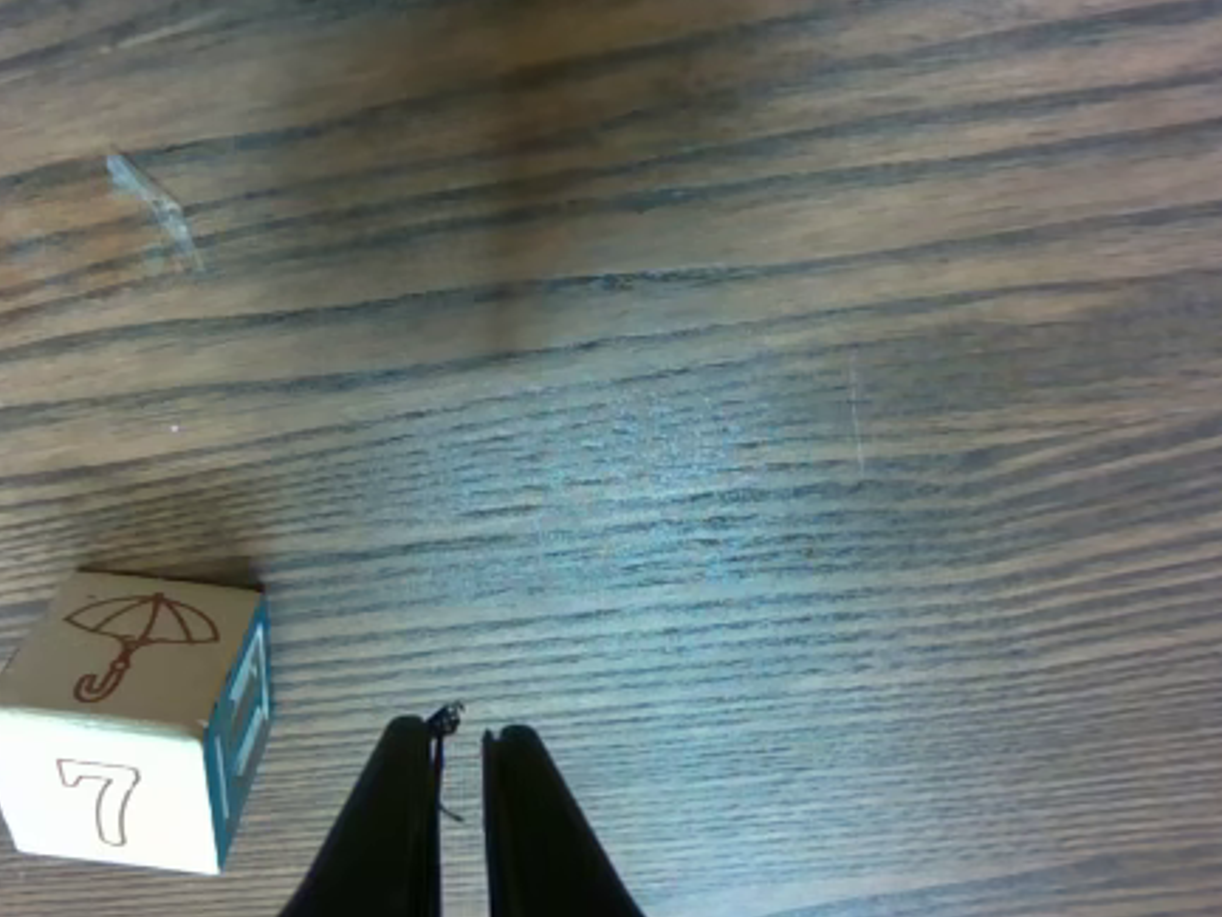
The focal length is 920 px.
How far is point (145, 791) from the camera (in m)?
0.122
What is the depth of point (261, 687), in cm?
14.5
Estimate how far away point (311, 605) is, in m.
0.143
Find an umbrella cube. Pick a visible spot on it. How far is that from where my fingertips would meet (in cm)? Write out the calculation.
Where the fingertips would meet: at (486, 770), depth: about 9.5 cm
Umbrella cube: at (125, 715), depth: about 11.8 cm
Forward = object depth - fingertip depth = 11.8 - 9.5 = 2.3 cm
Right of the fingertips: about -4.7 cm
Down from the fingertips: about 0.2 cm
Straight-line distance = sqrt(forward^2 + right^2 + down^2) = sqrt(2.3^2 + (-4.7)^2 + 0.2^2) = 5.2 cm
